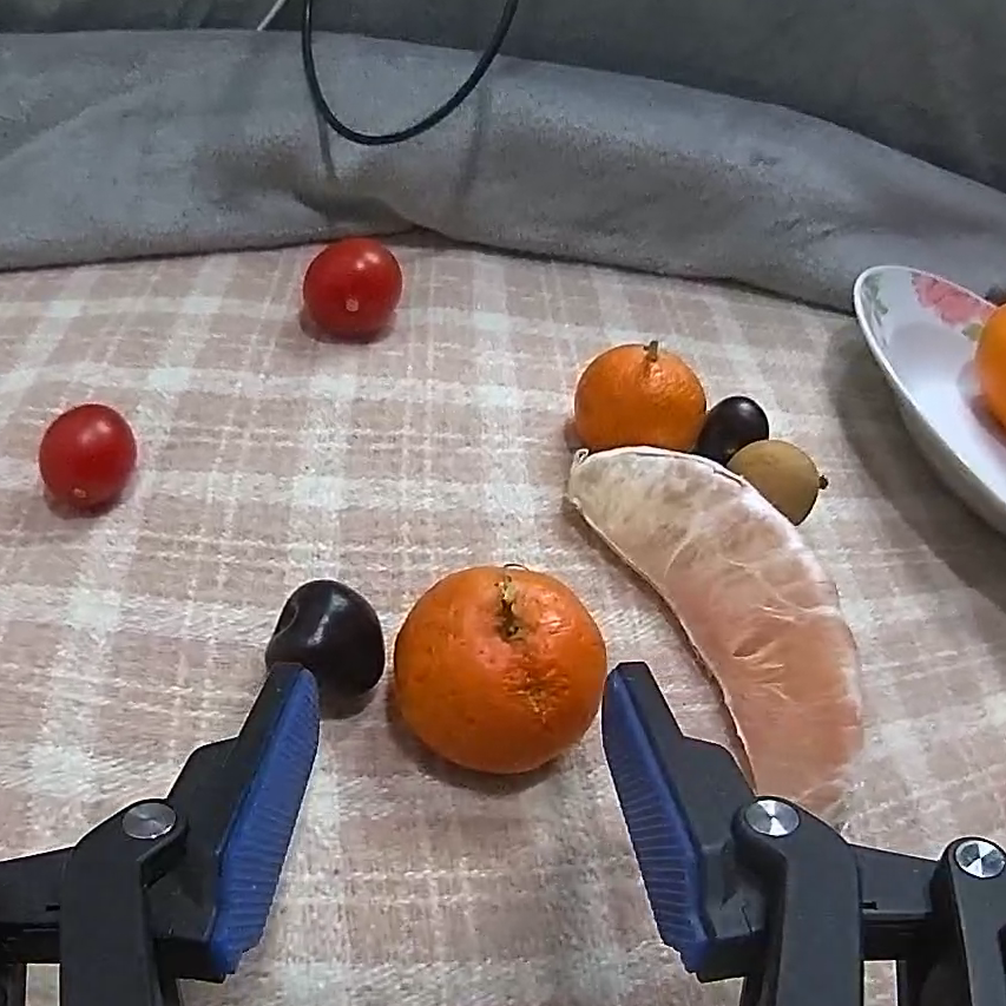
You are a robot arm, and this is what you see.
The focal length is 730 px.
Toward the tangerine at 636,394, how far does the large orange at 498,659 need to go in each camera direction: left/right, up/down, forward/back? [centimetres]
Answer: right: 3.9 cm, up: 5.5 cm, forward: 6.0 cm
Does the tangerine come in narrower than 2 cm?
Answer: no
